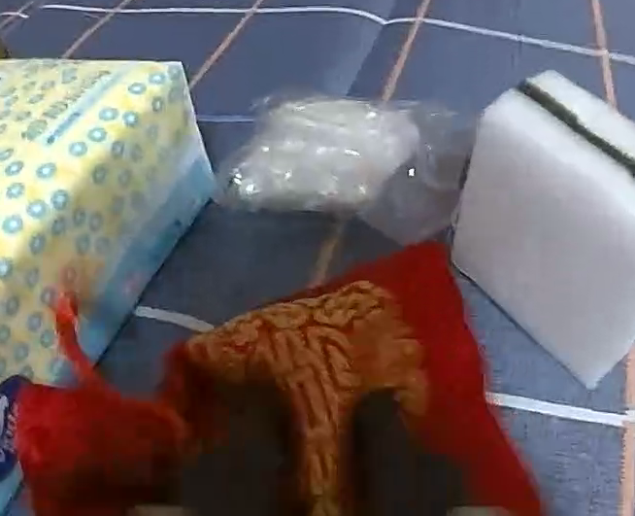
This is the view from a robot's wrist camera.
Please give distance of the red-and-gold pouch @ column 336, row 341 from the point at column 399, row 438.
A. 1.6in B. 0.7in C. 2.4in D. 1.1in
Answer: D
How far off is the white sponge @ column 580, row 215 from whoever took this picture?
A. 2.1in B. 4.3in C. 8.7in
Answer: B
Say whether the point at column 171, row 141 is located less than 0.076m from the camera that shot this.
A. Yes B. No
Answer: B
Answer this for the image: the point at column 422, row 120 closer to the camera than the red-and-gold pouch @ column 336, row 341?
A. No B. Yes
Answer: A
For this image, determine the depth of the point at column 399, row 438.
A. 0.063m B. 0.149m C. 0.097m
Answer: C
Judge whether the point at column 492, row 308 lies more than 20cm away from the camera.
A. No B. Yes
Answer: A
